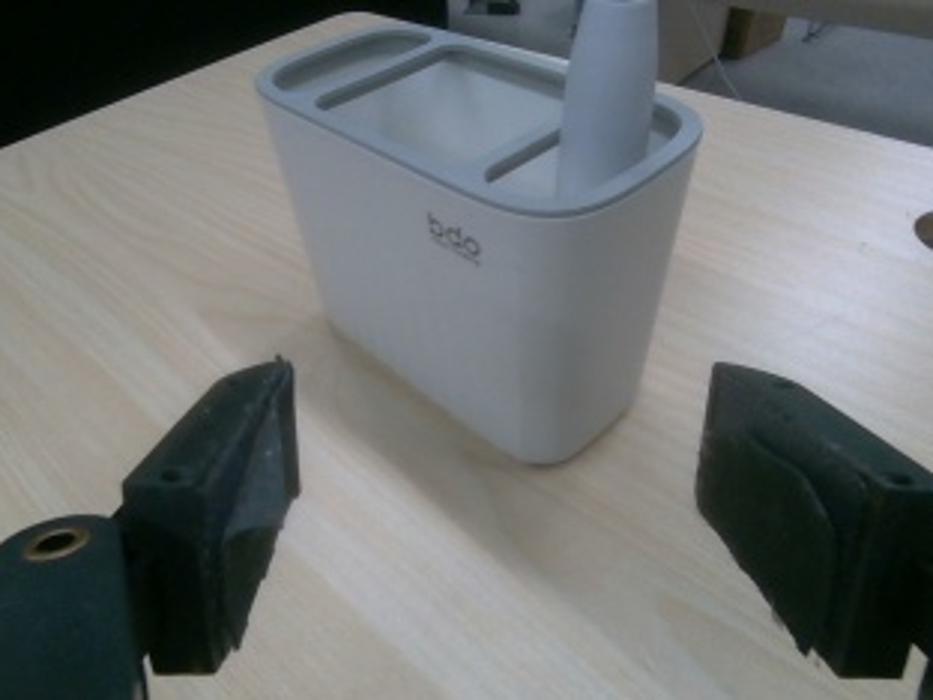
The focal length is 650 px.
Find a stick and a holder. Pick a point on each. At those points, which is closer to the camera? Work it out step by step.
Stick: at (605, 91), depth ≈ 16.1 cm
Holder: at (479, 282), depth ≈ 18.4 cm
Depths: 16.1 < 18.4
Closer: stick
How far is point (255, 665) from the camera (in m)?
0.199
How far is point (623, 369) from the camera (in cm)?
22.5
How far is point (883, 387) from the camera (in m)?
0.256
